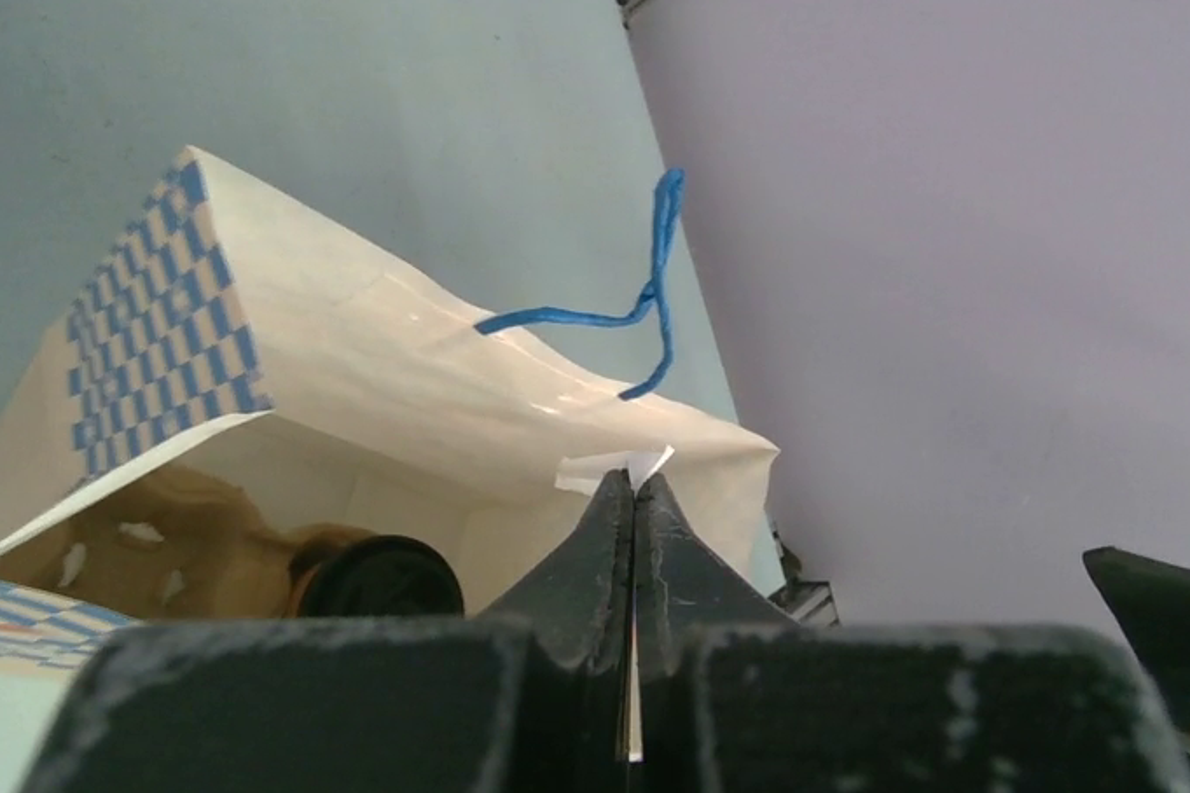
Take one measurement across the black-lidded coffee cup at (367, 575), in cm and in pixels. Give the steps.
Real size: about 7.5 cm
Edge pixels: (311, 577), (454, 574)
Size in the image = sqrt((454 - 311)^2 + (577 - 574)^2) = 143 px
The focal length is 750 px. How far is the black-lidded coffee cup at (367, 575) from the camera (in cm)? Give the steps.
Distance = focal length * real size / size in the image = 750 * 7.5 / 143 = 39.3 cm
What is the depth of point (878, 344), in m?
0.784
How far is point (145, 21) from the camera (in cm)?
46.5
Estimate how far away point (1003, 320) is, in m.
0.701
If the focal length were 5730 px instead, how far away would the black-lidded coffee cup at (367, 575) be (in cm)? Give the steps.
Distance = focal length * real size / size in the image = 5730 * 7.5 / 143 = 300.5 cm
